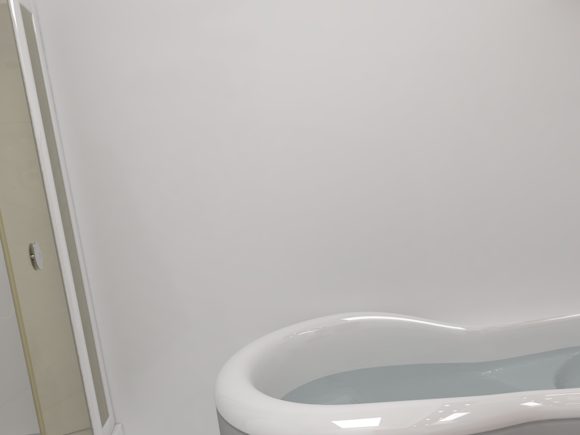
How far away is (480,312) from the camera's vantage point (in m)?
2.23

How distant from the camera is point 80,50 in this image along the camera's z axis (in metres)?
2.24

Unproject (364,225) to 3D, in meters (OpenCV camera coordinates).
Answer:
(0.33, 0.04, 2.23)

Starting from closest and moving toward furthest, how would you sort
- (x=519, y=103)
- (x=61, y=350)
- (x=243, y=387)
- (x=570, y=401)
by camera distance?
(x=570, y=401) → (x=243, y=387) → (x=61, y=350) → (x=519, y=103)

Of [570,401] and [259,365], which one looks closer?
[570,401]

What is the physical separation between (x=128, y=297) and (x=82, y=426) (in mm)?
565

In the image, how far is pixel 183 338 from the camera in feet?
7.66

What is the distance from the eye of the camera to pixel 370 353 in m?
2.12

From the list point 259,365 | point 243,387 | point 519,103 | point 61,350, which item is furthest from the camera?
point 519,103

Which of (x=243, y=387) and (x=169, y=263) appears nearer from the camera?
(x=243, y=387)

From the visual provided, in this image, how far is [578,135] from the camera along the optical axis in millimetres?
2133

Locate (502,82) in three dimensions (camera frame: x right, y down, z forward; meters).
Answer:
(0.90, -0.57, 2.13)

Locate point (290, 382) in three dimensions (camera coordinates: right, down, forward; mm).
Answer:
(1, 655, 1991)

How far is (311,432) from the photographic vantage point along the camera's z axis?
128cm

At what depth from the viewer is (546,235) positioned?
2180 mm

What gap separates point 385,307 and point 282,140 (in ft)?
2.88

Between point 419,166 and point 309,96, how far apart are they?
1.86 feet

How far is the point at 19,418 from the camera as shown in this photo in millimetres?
2414

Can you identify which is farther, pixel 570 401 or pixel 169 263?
pixel 169 263

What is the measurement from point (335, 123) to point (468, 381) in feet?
3.81

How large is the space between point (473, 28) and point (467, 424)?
1.60 meters

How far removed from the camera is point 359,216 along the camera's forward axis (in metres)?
2.23

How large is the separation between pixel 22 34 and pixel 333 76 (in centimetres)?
128
